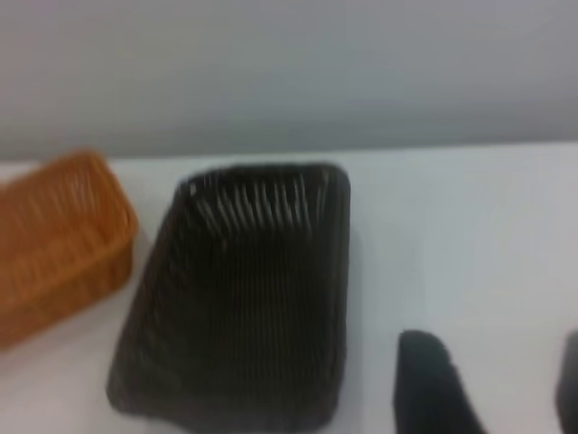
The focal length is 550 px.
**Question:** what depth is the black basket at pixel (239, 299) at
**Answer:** 613 mm

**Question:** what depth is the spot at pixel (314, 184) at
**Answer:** 646 mm

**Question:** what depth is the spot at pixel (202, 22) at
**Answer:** 708 mm

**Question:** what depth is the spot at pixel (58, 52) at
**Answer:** 748 mm

